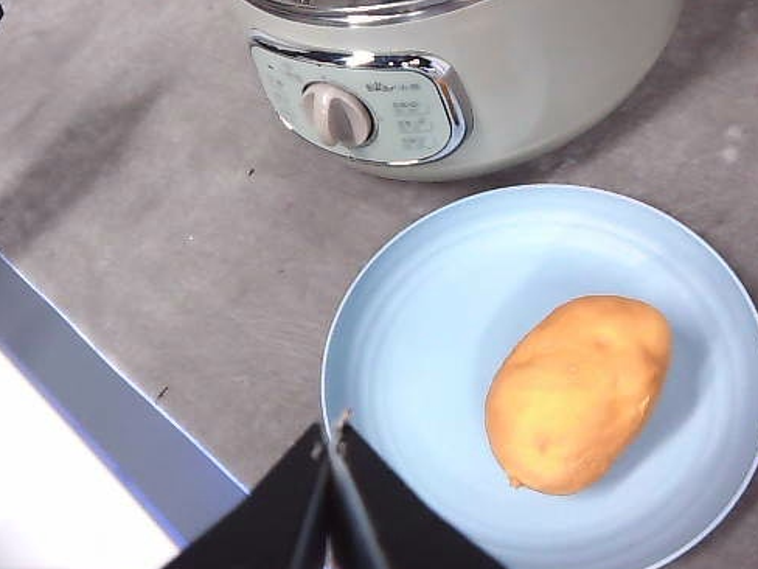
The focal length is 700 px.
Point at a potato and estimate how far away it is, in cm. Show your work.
Pixel: (578, 389)
Edges: (507, 474), (649, 303)
Apparent size = √((649 − 507)² + (474 − 303)²) = 222 px
Real size ≈ 9.3 cm
Depth = focal length × real size / apparent size = 700 × 9.3 / 222 = 29.3 cm
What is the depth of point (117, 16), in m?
0.593
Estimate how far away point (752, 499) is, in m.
0.296
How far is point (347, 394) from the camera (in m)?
0.363
